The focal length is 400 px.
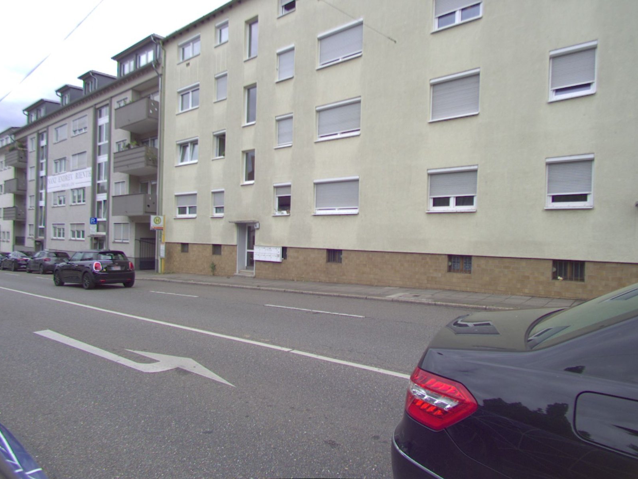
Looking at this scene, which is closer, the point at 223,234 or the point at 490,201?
the point at 490,201

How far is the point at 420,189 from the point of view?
43.6 feet

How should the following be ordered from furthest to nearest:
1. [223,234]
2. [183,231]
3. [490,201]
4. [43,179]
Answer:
[43,179] > [183,231] > [223,234] > [490,201]

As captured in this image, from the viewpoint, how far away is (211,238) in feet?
67.0

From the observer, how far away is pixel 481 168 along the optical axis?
1211 centimetres

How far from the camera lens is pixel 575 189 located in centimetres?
1071

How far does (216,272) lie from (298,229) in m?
5.93

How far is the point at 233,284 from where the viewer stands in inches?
661

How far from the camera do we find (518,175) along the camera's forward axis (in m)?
11.5

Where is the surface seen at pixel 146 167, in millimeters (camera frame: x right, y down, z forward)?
(-10192, -4090, 23386)

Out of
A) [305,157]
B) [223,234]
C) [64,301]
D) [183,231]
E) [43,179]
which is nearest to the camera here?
[64,301]

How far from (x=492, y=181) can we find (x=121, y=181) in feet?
78.8

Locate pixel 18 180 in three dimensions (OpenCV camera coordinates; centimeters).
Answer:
(-3202, -615, 4219)

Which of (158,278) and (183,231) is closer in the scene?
(158,278)

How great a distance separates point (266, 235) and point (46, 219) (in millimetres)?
28645

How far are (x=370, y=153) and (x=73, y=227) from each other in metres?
28.4

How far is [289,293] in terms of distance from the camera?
14.0m

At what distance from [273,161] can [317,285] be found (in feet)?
19.7

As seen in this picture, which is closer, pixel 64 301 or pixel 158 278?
pixel 64 301

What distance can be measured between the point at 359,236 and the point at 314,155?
12.8ft

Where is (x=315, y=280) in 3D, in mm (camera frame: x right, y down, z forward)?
(-132, 1628, 16130)

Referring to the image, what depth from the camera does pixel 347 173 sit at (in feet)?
49.8

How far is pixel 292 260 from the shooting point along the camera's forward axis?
16.9 m
